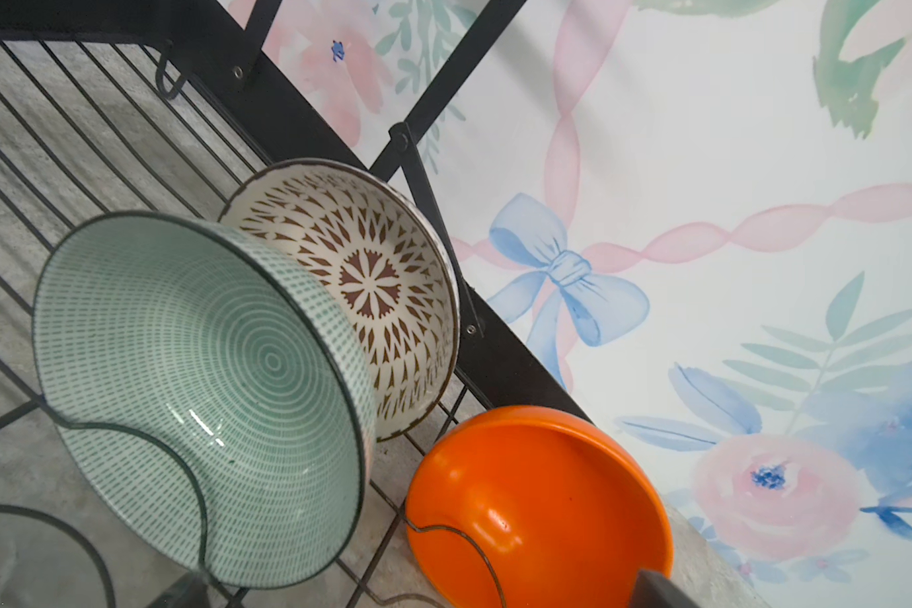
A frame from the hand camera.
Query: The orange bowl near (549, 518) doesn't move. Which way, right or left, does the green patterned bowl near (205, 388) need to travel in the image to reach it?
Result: Right.
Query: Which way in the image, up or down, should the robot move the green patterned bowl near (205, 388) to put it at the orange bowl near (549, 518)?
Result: Down.
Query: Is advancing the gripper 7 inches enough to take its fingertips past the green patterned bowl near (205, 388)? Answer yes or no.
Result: Yes.
